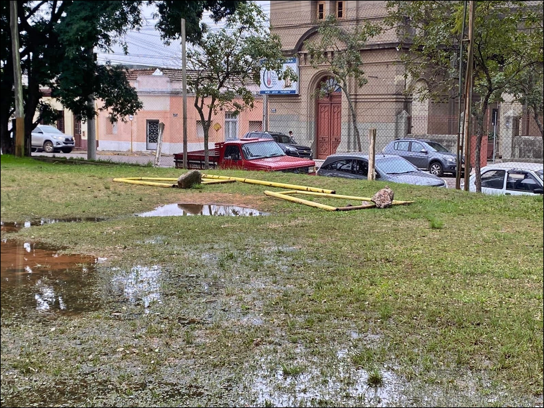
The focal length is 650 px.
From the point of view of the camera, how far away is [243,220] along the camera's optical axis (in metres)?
8.84

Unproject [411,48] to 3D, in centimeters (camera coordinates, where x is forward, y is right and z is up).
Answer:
(1459, 315, 352)

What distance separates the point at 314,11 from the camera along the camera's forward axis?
4016mm

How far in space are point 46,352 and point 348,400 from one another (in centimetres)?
172

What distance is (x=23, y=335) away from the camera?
3.51 meters

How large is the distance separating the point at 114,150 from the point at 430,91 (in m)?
21.8

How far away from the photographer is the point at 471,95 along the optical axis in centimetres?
1030

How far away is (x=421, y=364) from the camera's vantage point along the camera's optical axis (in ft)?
12.2

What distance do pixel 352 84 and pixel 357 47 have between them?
107 inches

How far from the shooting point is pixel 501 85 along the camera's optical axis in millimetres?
12531

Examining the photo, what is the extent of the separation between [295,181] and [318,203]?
288 cm

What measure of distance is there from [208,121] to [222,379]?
14630mm

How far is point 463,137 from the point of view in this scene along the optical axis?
38.7 ft

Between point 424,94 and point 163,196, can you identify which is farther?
point 424,94

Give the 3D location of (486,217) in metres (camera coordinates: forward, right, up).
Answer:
(8.84, 2.94, -0.18)

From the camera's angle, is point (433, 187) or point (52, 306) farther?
point (433, 187)

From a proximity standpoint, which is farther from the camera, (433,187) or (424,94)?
(424,94)

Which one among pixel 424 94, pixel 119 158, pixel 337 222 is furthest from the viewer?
pixel 119 158

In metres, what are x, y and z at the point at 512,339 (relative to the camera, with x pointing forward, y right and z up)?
(4.09, 1.52, -0.86)

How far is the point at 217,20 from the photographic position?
12.0 m

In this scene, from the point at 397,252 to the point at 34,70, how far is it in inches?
245

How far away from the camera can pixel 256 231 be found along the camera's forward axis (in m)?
7.97

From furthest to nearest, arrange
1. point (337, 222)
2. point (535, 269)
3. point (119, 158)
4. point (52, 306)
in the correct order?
point (119, 158) → point (337, 222) → point (535, 269) → point (52, 306)
